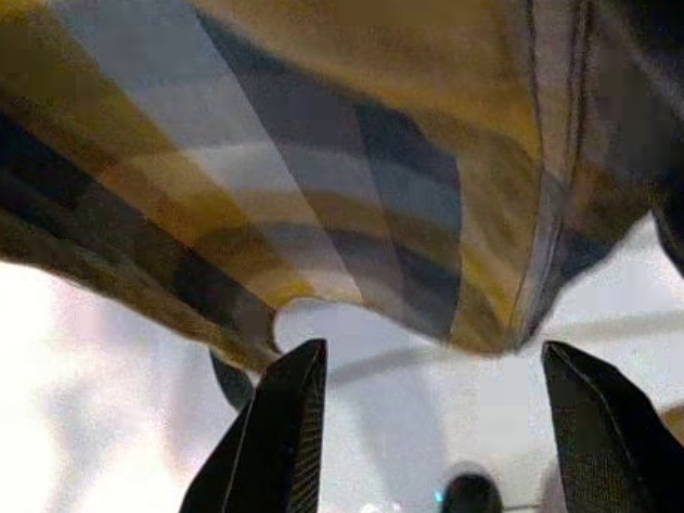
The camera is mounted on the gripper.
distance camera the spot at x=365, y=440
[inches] Around 25.5 inches.
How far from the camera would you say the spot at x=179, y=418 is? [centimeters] Estimated at 69.5 centimeters.
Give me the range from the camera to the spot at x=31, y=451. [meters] Roughly 0.730 meters from the viewpoint.
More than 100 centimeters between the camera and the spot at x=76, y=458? No
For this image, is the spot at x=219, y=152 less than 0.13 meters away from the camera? No
